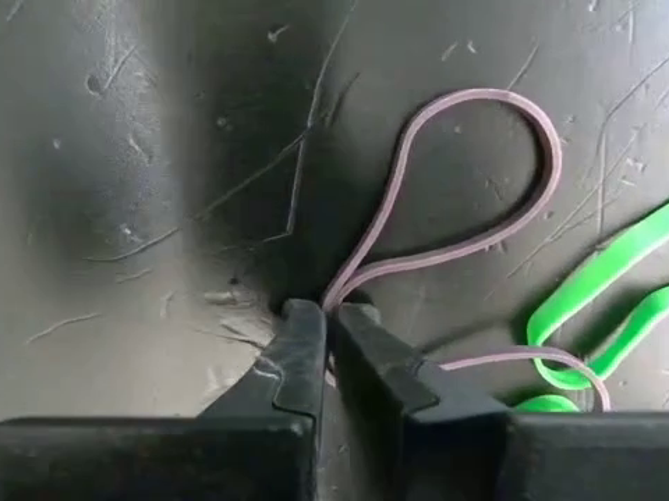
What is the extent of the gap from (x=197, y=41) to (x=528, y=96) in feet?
0.216

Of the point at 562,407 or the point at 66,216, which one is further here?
the point at 562,407

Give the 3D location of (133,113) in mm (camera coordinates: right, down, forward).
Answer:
(-38, -26, 83)

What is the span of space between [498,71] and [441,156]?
1.9 cm

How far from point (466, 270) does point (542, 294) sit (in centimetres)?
2.2

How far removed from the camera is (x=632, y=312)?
12.2cm

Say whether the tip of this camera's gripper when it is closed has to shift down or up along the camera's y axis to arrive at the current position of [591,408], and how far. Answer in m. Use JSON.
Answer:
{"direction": "down", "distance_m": 0.026}

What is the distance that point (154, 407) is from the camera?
0.110 meters

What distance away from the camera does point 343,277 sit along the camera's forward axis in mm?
103

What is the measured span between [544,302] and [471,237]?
0.027m

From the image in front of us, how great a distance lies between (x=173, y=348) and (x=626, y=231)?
110mm

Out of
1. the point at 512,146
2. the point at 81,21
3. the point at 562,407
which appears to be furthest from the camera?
the point at 562,407

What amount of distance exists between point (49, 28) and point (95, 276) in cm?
4.9

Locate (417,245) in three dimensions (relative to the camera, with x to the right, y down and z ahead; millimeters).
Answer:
(19, -1, 105)

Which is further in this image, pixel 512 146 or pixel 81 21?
pixel 512 146

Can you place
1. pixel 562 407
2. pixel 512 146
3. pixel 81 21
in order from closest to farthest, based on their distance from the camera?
pixel 81 21 < pixel 512 146 < pixel 562 407

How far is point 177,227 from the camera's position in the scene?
0.304 ft

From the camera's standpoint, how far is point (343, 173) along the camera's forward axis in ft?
0.310

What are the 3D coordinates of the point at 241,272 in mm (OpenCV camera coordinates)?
(-21, 5, 99)

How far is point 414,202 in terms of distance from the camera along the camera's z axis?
101mm

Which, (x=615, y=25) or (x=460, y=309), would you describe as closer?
(x=615, y=25)

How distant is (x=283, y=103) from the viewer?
87 mm

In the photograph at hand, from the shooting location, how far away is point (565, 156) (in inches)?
3.98

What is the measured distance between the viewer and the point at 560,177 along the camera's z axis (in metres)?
0.103

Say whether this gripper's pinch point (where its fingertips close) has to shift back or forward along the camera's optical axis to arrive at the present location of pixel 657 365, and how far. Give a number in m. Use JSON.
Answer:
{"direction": "forward", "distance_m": 0.020}

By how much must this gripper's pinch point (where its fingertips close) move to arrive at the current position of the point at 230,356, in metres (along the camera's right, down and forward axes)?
(-0.026, 0.008, 0.000)

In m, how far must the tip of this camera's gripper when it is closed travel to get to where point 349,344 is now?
0.026
